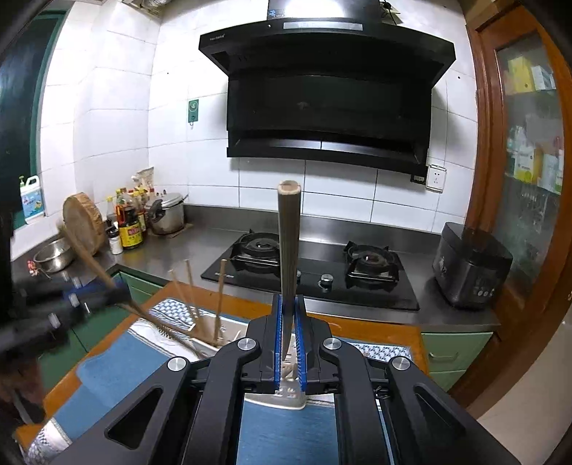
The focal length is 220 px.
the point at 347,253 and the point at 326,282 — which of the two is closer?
the point at 326,282

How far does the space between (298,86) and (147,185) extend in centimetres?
101.5

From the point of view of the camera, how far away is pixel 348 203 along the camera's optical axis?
3.291 ft

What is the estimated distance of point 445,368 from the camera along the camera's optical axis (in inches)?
22.22

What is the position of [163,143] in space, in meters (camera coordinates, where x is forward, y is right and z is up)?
(1.106, -0.717, 0.536)

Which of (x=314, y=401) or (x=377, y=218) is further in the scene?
(x=377, y=218)

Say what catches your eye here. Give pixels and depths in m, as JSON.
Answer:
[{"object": "white holder", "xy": [209, 348], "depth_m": 0.273}]

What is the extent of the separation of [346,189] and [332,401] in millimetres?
856

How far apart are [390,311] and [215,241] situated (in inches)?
31.17

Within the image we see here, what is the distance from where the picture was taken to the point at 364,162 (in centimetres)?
86.2

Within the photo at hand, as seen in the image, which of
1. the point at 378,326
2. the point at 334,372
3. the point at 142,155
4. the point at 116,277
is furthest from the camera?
the point at 142,155

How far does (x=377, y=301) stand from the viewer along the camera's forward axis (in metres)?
0.642

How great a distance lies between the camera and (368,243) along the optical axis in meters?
1.017

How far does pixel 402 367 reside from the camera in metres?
0.059

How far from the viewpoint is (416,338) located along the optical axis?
1.504 ft

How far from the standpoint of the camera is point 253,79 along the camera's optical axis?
80.2 centimetres

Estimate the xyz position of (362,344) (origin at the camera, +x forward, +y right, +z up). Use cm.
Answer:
(44.2, 17.5, -25.1)

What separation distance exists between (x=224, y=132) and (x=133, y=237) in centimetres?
68.2
